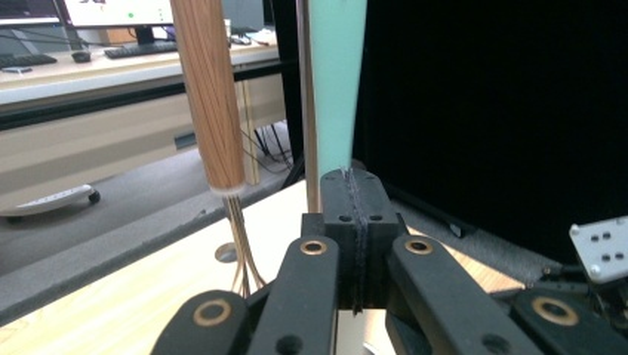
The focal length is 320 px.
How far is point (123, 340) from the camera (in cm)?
38.0
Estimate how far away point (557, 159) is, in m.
0.971
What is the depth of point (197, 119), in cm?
12.6
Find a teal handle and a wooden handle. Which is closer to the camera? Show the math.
Teal handle: pixel (336, 76), depth ≈ 9.3 cm
Wooden handle: pixel (211, 96), depth ≈ 12.1 cm
Comparison: 9.3 < 12.1
Answer: teal handle
